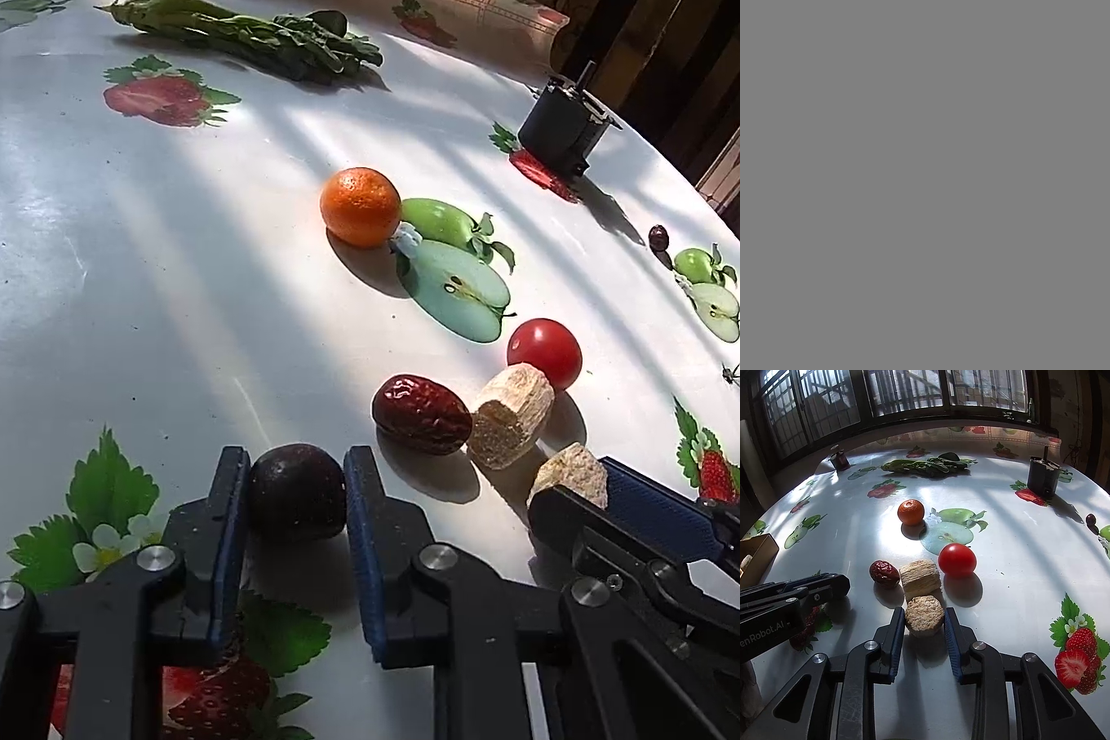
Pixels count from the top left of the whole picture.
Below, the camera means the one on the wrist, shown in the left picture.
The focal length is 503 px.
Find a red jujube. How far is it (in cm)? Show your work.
Pixel: (421, 414)
Edge pixels: (407, 448), (437, 382)
Size in pixels = √((437 - 407)² + (448 - 382)²) = 72 px
True size ≈ 2.2 cm
Depth = focal length · true size / size in pixels = 503 · 2.2 / 72 = 15.4 cm
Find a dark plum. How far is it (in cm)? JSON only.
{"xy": [297, 492], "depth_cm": 11.2}
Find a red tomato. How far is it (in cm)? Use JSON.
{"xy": [544, 350], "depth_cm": 16.9}
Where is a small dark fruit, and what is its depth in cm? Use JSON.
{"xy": [660, 238], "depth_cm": 31.0}
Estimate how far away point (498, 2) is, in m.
0.480
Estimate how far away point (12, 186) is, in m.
0.176
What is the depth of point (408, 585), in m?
0.076
